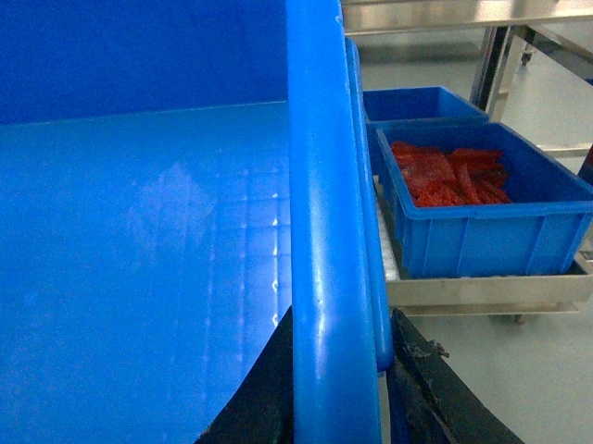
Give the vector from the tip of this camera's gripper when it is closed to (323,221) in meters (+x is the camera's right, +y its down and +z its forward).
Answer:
(-0.005, -0.025, -0.020)

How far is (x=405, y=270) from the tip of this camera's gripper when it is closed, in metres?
0.73

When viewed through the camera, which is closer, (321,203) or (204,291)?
(321,203)

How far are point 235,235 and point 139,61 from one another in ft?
0.47

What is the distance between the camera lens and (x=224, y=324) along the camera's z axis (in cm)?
22.8

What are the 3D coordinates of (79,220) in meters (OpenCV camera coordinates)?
(-0.164, -0.006, 0.271)

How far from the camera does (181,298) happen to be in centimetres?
23.8

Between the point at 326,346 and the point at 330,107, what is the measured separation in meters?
0.06

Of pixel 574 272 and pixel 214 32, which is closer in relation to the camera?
pixel 214 32

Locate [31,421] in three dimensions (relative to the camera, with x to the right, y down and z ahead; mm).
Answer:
(-160, 113, 218)

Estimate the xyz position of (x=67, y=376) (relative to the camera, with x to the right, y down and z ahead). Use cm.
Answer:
(-14.5, 9.1, 22.7)

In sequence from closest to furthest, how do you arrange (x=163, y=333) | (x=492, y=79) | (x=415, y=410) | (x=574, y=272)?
(x=415, y=410) < (x=163, y=333) < (x=574, y=272) < (x=492, y=79)

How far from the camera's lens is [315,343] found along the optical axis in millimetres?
68

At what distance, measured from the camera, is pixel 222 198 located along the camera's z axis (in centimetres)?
26.5

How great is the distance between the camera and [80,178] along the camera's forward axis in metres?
0.28

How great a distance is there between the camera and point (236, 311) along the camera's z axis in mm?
231

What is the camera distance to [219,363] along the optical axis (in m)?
0.22

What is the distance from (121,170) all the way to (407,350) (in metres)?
0.27

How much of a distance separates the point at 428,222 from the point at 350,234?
63.6cm

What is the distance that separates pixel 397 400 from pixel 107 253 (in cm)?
24.1

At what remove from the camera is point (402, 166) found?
944mm

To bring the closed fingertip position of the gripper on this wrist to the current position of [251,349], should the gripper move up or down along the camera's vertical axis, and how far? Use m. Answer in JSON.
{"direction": "down", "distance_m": 0.049}

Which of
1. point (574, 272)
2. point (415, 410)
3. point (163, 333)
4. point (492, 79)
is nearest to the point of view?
point (415, 410)

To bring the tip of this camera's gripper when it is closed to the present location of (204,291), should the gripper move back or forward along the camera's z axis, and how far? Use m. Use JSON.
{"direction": "forward", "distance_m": 0.137}

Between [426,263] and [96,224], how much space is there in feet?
2.08

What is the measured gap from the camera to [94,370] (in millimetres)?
226
